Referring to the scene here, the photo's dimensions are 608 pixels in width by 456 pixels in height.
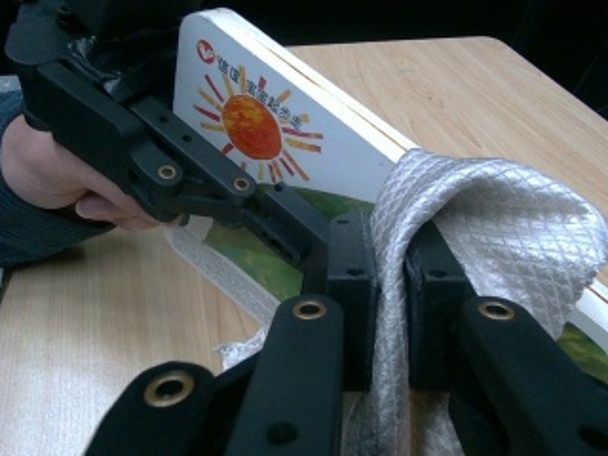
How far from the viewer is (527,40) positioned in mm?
1297

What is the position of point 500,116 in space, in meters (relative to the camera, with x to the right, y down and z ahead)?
(0.220, -0.124, 0.443)

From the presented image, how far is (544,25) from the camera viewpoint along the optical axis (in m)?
1.277

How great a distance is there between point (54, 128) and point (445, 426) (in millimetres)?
154

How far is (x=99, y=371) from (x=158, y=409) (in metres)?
0.208

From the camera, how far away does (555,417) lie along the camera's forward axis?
0.047 meters

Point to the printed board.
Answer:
(316, 143)

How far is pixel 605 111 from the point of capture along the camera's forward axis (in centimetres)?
123.4

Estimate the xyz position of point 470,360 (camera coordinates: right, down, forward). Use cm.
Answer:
(2.7, 2.1, 6.4)

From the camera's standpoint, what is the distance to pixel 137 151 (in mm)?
142

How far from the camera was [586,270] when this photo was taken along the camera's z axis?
82 millimetres

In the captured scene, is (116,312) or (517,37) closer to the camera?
(116,312)

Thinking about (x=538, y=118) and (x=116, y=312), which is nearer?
(x=116, y=312)

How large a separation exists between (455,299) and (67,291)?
26.0 cm

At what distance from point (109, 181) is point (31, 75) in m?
0.043

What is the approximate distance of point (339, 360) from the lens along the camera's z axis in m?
0.060

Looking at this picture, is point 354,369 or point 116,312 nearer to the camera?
point 354,369

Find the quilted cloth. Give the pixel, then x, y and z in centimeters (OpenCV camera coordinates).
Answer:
(506, 228), at (4.6, 0.0, 9.1)

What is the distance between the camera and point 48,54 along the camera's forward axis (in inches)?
5.57
